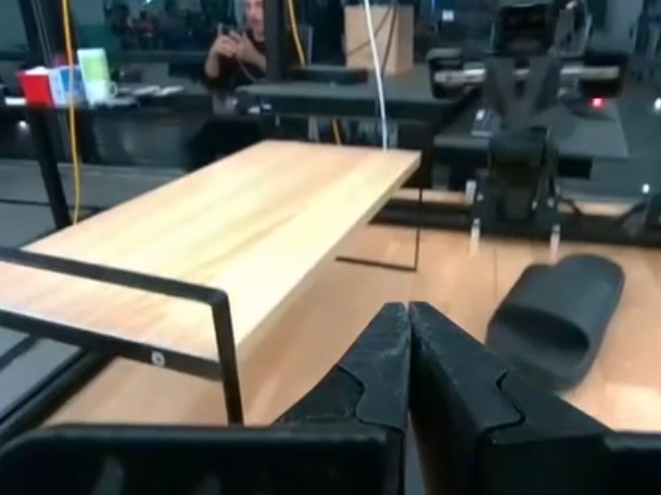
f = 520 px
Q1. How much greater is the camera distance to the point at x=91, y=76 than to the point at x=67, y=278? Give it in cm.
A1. 192.5 cm

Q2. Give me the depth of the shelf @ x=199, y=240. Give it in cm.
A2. 37.3 cm

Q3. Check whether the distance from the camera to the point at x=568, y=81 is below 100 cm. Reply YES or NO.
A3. YES

